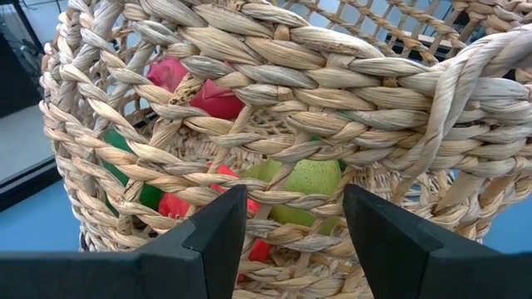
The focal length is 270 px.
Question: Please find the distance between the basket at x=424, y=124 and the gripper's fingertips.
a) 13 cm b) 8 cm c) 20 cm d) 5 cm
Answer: d

